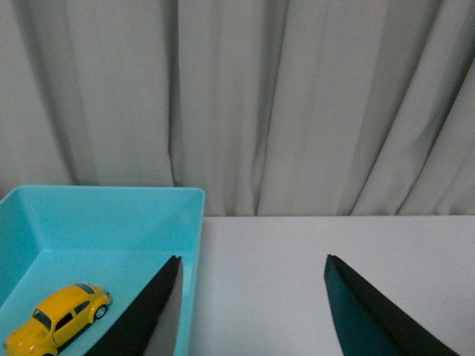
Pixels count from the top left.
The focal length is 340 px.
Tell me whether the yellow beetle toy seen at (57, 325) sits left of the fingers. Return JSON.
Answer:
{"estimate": true}
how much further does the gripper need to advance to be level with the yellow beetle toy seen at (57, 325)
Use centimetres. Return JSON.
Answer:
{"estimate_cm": 13.7}
